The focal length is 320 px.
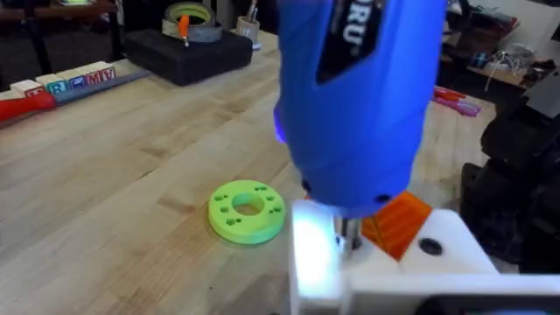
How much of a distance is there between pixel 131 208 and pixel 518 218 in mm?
477

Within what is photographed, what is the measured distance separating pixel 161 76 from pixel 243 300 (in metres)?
0.50

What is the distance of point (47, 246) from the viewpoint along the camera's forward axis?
309 mm

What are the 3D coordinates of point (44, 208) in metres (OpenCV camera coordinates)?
(-0.252, 0.052, 0.344)

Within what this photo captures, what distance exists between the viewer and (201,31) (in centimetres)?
65.6

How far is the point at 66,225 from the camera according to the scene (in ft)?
1.09

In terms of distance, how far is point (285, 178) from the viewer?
1.476 ft

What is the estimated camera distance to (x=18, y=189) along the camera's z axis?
0.36 meters

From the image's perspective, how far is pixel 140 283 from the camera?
29.3cm

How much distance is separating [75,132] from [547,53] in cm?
245.9

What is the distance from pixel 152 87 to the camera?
607mm

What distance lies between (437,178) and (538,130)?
0.562ft

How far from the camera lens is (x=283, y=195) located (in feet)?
1.38

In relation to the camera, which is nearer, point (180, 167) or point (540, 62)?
point (180, 167)

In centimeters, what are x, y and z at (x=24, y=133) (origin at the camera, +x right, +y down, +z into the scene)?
(-35.0, -3.8, 44.1)

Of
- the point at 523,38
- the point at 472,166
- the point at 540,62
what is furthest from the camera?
the point at 523,38

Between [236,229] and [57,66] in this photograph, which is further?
[57,66]
